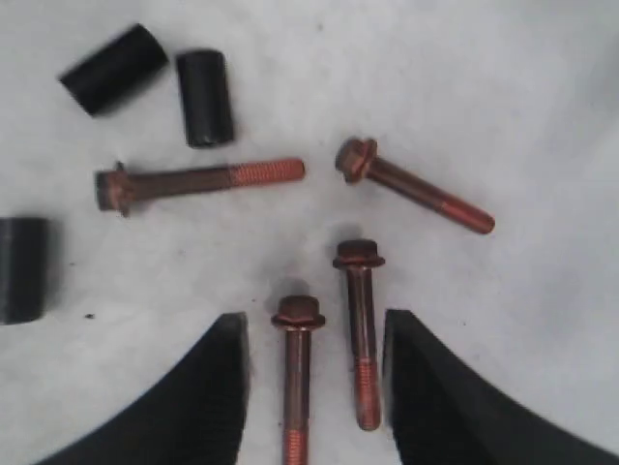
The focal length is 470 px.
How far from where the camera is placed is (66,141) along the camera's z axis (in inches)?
6.51

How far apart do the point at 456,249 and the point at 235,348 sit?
13.0cm

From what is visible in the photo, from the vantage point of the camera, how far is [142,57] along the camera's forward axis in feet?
0.527

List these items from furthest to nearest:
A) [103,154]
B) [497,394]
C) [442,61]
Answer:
[442,61] → [103,154] → [497,394]

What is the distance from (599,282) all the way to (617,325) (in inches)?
0.89

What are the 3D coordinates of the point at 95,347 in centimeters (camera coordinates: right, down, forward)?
(-7.2, 4.6, 16.6)

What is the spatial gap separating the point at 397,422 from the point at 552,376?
0.470 feet

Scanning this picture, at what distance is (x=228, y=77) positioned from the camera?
7.09 inches

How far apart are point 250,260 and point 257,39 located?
8.5 centimetres

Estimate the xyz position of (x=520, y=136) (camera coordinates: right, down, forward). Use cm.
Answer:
(9.6, -3.5, 21.1)

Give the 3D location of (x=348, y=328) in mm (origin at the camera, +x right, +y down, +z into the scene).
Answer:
(18, 45, 189)

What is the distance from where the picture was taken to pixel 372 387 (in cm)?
18.3

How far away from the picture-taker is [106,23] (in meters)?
0.170

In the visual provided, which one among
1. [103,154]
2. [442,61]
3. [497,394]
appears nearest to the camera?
[497,394]

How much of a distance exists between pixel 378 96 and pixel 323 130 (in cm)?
2.8

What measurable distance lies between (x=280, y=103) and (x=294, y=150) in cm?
1.9

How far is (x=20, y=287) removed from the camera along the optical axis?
14.8 cm

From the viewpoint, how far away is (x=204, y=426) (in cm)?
7.6

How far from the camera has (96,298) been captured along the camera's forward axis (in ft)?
0.545

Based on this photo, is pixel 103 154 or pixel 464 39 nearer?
pixel 103 154

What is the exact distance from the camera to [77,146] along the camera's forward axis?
0.546 ft

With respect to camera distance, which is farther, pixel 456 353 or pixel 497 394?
pixel 456 353

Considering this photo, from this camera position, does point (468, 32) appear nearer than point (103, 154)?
No
